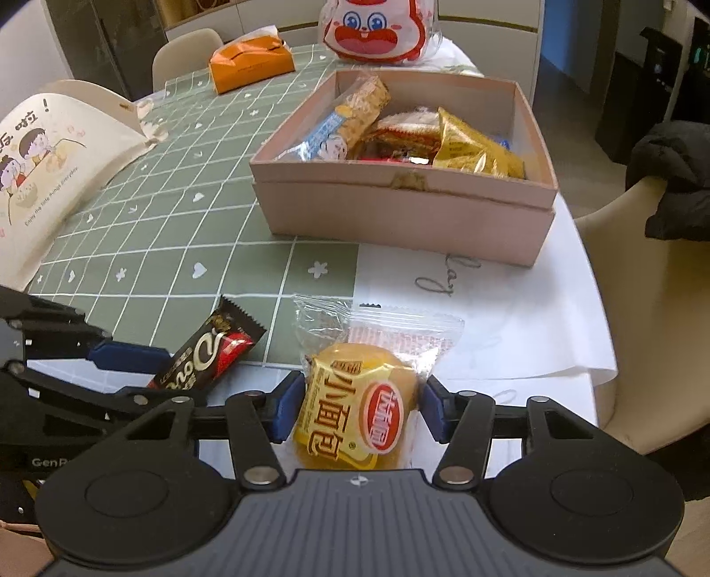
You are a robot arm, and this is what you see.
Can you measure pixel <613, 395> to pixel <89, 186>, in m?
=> roughly 0.950 metres
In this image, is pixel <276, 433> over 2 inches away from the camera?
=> yes
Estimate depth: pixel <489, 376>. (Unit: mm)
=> roughly 172 millimetres
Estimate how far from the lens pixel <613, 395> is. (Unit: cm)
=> roughly 45.8 centimetres
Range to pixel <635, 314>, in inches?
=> roughly 17.1 inches
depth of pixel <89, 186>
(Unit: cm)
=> roughly 35.5 centimetres
